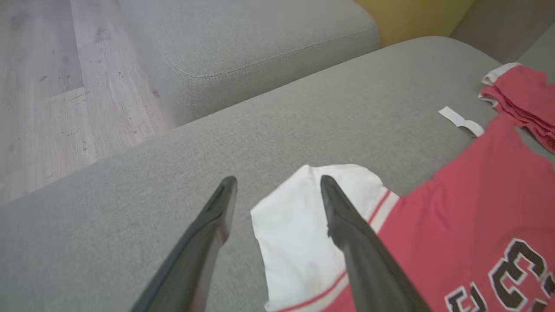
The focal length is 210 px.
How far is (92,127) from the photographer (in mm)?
707

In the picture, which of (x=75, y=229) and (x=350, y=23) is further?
(x=350, y=23)

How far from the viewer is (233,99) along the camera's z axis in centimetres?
41.4

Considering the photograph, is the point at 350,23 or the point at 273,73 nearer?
the point at 273,73

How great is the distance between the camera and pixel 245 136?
0.876 feet

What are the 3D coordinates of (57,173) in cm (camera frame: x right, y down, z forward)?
(-66.8, 2.7, 61.0)

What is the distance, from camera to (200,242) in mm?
68

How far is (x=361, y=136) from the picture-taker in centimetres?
26.7

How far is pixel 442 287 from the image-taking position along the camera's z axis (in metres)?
0.17

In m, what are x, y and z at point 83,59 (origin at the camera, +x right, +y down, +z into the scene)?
(-0.851, -0.465, 0.880)

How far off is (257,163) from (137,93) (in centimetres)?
80.6

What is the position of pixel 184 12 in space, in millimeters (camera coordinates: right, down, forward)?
(-200, -329, 442)

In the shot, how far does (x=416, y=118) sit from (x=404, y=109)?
21 mm

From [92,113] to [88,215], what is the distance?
750mm

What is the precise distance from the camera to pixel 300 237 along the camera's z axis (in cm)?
18.3

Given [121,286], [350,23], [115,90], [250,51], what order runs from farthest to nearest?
[115,90] > [350,23] > [250,51] > [121,286]

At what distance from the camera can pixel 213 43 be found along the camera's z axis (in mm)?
400

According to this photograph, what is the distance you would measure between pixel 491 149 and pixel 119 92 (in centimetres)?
106.5

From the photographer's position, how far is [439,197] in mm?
206

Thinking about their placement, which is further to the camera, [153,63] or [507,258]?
[153,63]

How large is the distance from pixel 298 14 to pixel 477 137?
42.0 centimetres

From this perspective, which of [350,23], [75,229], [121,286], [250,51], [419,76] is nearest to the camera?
[121,286]

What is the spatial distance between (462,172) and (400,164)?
2.40 inches
